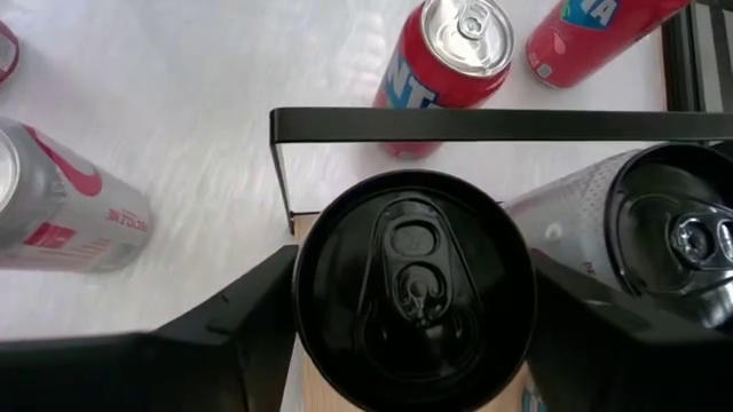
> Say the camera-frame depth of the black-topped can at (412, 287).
8.6 cm
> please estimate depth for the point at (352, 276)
9.0 cm
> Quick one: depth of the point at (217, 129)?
28.8 cm
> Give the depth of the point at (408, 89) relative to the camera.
21.5 cm
